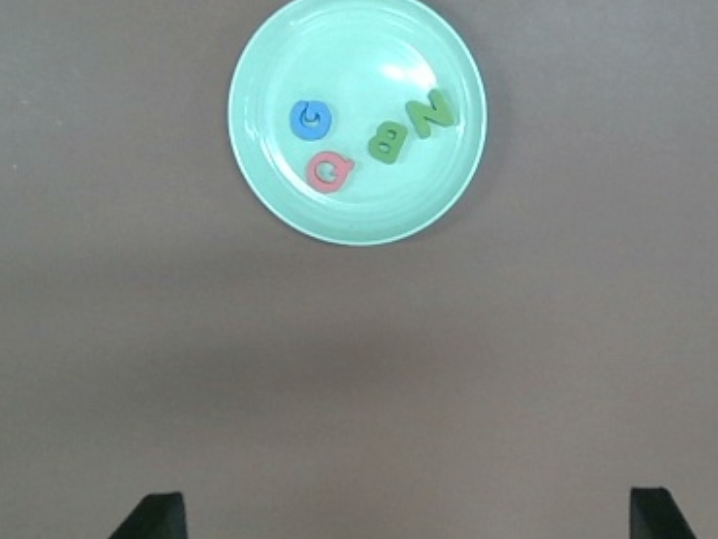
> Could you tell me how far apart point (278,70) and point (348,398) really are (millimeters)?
275 millimetres
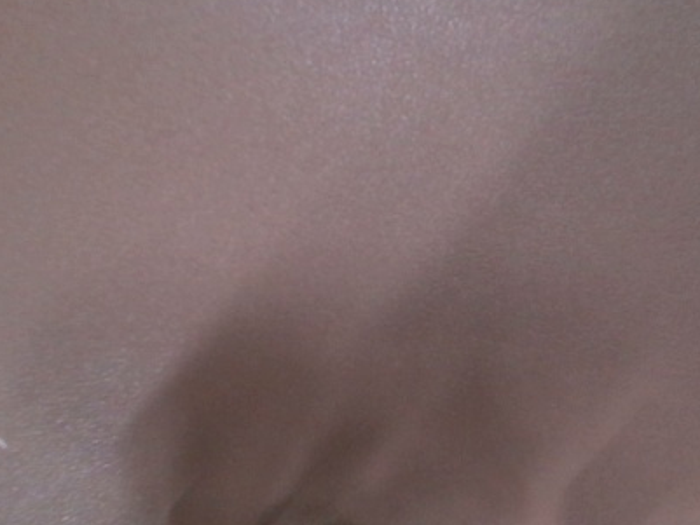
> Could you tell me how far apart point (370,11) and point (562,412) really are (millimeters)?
96 millimetres
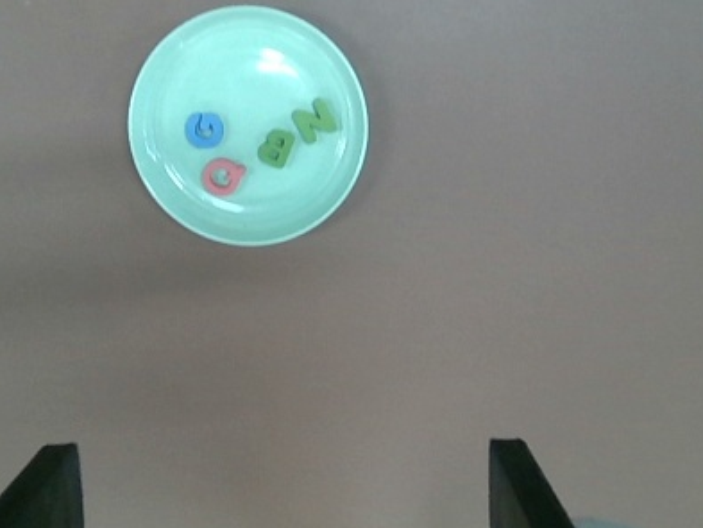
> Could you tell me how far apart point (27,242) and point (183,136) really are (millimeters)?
173 millimetres
